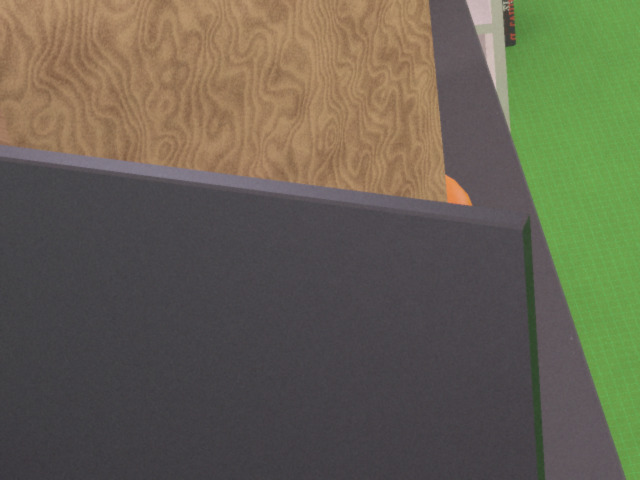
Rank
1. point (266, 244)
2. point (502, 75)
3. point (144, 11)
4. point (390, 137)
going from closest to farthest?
point (266, 244), point (144, 11), point (390, 137), point (502, 75)

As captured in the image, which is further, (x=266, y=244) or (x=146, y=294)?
(x=146, y=294)

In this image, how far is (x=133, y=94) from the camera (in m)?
0.765

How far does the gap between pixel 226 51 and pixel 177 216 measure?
283 mm

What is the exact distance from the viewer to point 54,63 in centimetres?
71.7

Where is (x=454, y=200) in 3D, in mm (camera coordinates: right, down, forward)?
(89, -26, 1127)

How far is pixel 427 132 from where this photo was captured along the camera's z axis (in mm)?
996

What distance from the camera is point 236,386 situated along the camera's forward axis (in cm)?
58.3

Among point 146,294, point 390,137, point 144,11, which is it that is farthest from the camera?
point 390,137

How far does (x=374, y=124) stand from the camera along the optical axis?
3.099 feet

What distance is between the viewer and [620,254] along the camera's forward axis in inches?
99.65

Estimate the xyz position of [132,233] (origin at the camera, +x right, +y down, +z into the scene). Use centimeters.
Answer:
(-6.1, -0.2, 55.5)

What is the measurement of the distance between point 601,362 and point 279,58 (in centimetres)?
157.7

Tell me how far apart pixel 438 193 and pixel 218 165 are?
22.9 centimetres

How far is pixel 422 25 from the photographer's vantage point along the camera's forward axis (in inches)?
37.68

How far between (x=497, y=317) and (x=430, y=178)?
1.640 feet

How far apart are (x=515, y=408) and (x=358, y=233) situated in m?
0.078

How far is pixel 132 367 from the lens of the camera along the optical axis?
1.958ft

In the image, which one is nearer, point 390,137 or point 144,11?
point 144,11

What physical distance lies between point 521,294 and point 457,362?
39 mm

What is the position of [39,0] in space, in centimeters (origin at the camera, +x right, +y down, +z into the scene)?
(-11.5, -9.8, 69.9)

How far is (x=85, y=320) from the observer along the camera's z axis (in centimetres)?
59.0

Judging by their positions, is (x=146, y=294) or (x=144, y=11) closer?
(x=146, y=294)
